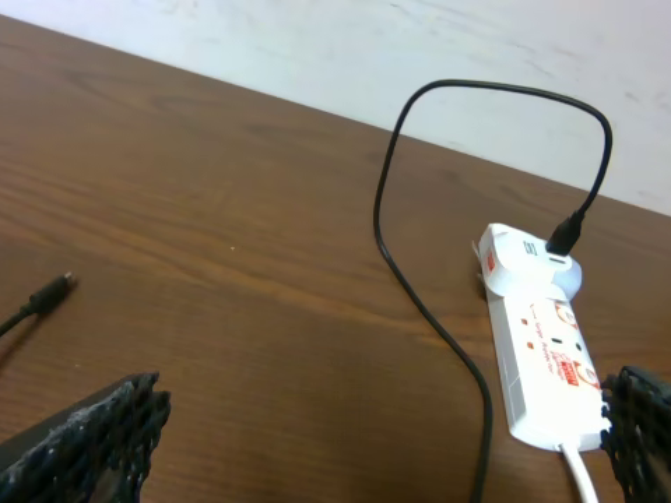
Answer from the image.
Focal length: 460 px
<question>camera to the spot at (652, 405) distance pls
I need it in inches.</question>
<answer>2.8</answer>
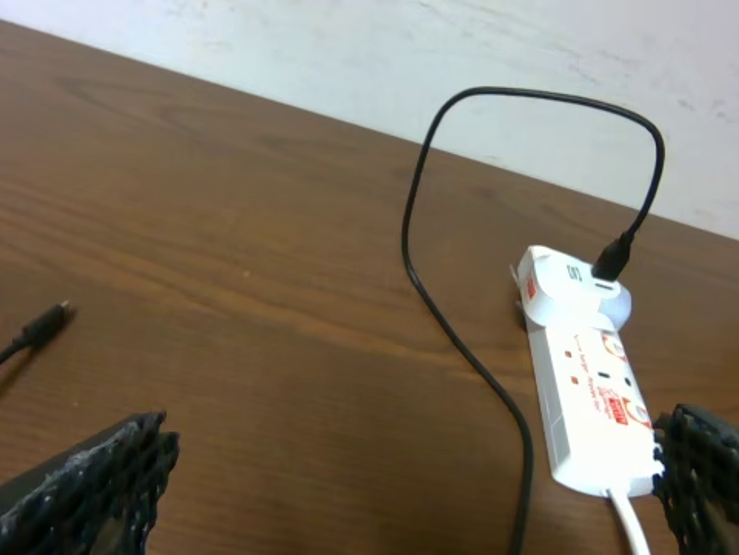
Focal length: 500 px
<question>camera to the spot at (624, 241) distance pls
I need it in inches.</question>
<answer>12.2</answer>
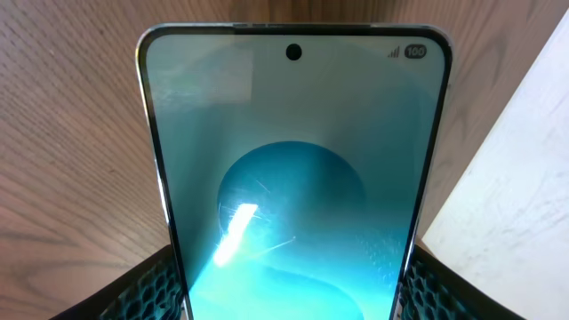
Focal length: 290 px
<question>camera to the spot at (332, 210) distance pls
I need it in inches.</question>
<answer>3.1</answer>
